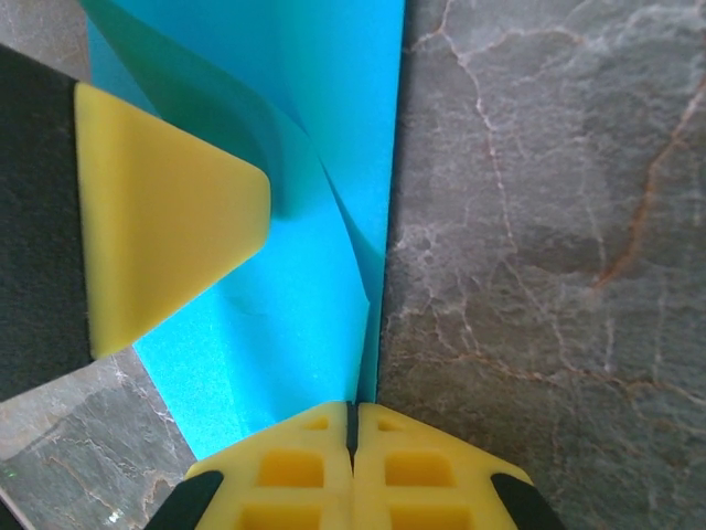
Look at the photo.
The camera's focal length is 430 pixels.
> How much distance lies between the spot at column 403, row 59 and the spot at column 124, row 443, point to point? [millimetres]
Looks like 179 millimetres.
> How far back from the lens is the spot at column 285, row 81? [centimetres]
Close to 7.8 centimetres.
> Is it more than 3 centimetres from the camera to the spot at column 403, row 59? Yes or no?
yes
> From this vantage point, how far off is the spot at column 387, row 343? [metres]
Its depth is about 0.084 metres.
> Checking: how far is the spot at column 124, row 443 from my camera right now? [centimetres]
I'd say 17.2 centimetres.
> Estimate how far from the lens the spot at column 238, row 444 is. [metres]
0.071 metres, roughly.
